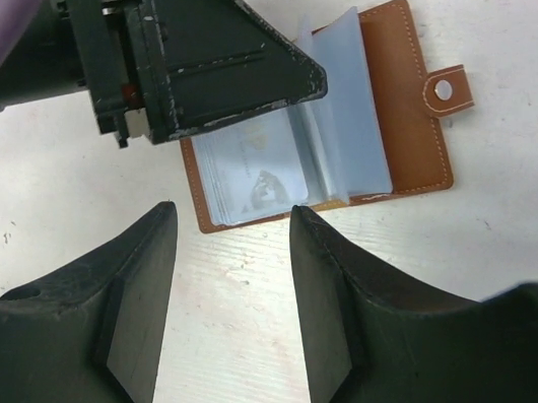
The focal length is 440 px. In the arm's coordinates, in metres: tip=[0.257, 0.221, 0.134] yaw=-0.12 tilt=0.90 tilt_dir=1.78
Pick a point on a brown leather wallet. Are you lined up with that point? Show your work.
Brown leather wallet: pixel (412, 106)
Spot straight below the gripper: (314, 180)
Gap right in the image ≈ 0.055 m
Gap up in the image ≈ 0.044 m
Image right, in the arm's axes = (cos(yaw), sin(yaw)) = (cos(-0.12), sin(-0.12)) = (0.993, -0.120)
Image up, in the arm's axes = (-sin(yaw), cos(yaw)) = (0.120, 0.993)
Move = gap right × image right + gap up × image up = 0.055 × (0.993, -0.120) + 0.044 × (0.120, 0.993) = (0.060, 0.037) m
Goal = tip + move = (0.257, 0.221) + (0.060, 0.037) = (0.317, 0.258) m
Distance to move = √(0.060² + 0.037²) = 0.070 m
Lined up (within 0.02 m)? 0.070 ≥ 0.02, so no
